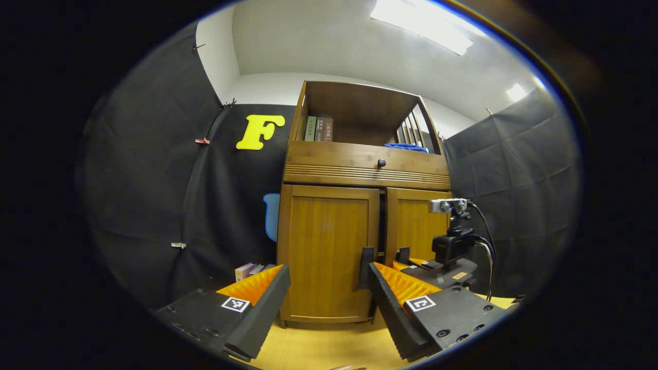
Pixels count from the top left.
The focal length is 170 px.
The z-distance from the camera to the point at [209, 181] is 78 cm.
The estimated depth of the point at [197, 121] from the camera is 70 cm.
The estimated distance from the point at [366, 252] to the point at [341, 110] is 82 cm.
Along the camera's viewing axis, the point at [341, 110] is 84 cm out.
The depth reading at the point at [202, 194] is 74 cm.
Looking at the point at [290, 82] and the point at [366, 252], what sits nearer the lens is the point at [366, 252].
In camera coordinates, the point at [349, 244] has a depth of 41 cm.
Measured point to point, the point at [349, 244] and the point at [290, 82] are 205 cm apart.
